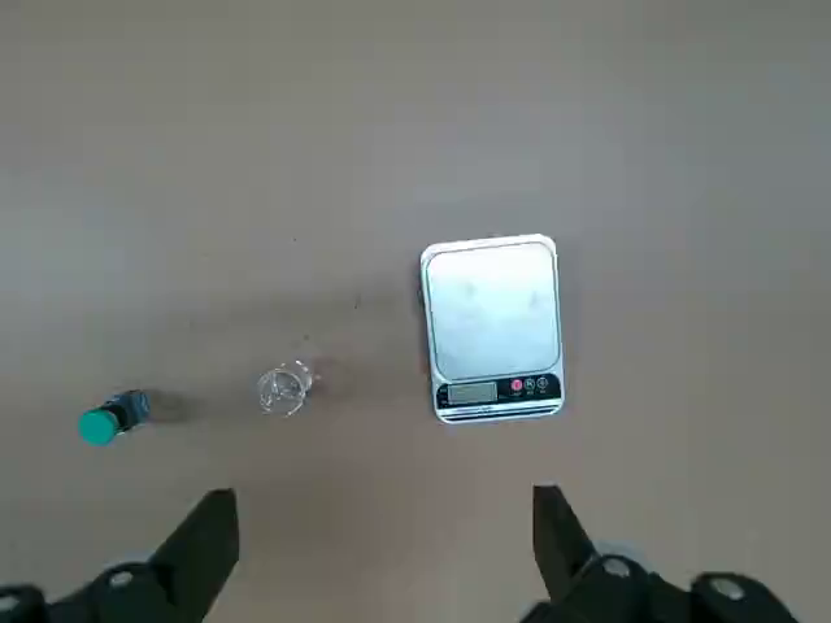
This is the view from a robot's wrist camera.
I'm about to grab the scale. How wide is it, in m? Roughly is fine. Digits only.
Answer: 0.14
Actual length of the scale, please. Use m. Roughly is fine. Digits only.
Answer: 0.20
